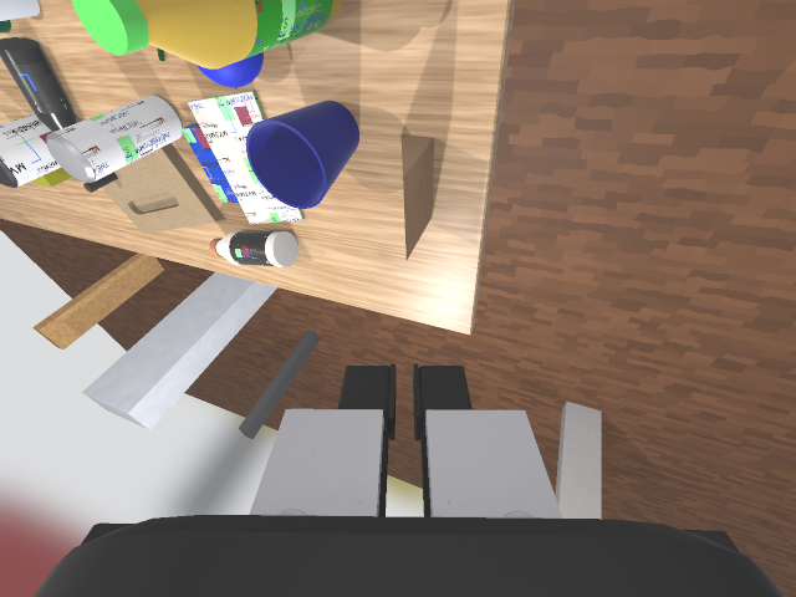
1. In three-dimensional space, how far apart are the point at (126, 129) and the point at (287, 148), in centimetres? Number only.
19.7
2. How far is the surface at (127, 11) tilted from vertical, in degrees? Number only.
0
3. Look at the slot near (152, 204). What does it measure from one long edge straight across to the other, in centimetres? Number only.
2.4
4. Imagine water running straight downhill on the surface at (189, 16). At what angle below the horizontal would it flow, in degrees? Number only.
61
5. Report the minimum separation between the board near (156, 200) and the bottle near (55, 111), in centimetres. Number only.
3.0
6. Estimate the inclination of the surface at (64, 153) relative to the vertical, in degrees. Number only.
89
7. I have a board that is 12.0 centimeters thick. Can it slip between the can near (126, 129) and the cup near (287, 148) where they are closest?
Yes
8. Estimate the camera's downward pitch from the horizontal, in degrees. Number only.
40
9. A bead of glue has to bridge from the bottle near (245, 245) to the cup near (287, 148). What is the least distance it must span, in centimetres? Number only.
14.4
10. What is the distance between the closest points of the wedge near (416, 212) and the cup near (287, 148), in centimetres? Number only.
4.7
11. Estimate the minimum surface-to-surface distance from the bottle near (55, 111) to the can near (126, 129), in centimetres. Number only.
14.0
